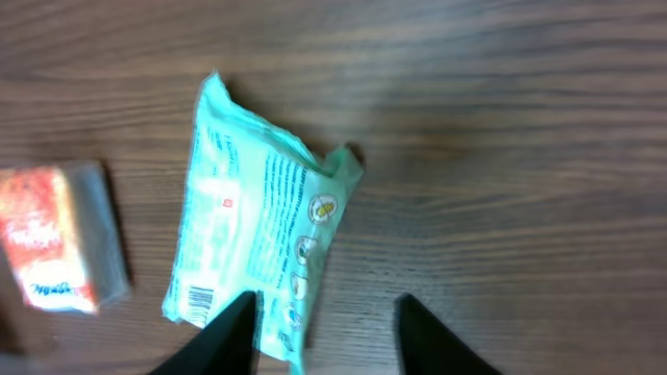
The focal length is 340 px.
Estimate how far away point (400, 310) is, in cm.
8.9
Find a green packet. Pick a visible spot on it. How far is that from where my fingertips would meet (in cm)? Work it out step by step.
Where the fingertips would meet: pixel (329, 310), depth ~ 9.5 cm
Green packet: pixel (267, 193), depth ~ 13.2 cm
Forward = object depth - fingertip depth = 13.2 - 9.5 = 3.7 cm
Right of the fingertips ~ -2.5 cm
Down from the fingertips ~ -3.2 cm
Total distance = sqrt(forward**2 + right**2 + down**2) = sqrt(3.7**2 + (-2.5)**2 + (-3.2)**2) = 5.5 cm
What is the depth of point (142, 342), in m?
0.20
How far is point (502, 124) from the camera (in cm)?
13.6
